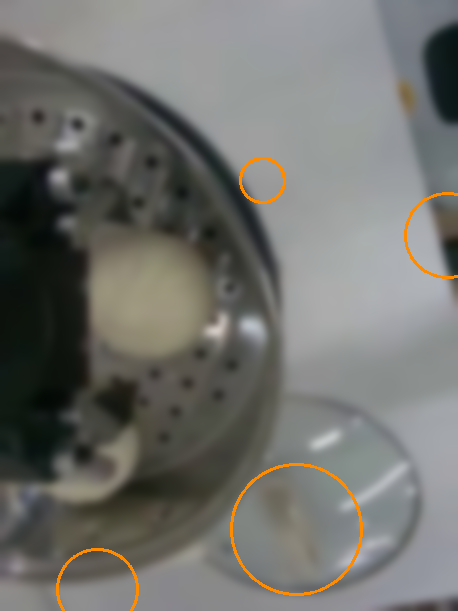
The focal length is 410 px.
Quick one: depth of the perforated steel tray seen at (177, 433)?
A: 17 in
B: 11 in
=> B
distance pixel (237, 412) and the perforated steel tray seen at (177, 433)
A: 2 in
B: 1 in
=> A
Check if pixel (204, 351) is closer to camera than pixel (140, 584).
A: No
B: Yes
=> B
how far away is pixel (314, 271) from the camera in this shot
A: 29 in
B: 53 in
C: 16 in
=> C
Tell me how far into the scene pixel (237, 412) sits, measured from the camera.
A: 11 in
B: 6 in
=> A
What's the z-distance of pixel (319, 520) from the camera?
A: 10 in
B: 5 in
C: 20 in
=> C
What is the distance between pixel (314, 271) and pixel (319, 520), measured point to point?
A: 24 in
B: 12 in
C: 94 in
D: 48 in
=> B
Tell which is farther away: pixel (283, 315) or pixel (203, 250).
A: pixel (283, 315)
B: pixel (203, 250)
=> A
